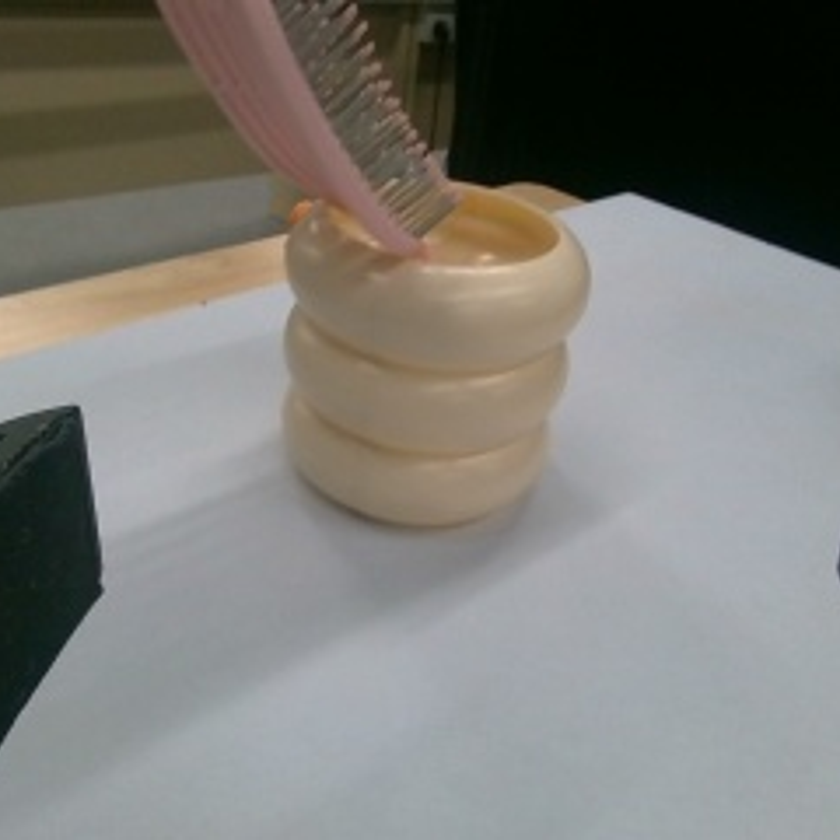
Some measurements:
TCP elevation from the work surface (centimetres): 12.5
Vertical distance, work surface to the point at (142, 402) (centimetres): 0.0
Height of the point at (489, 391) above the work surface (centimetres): 6.1
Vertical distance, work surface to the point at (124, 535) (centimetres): 0.0
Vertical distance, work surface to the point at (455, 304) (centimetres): 9.2
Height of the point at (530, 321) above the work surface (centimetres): 8.5
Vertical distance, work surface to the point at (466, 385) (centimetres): 6.3
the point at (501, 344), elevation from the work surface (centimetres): 8.0
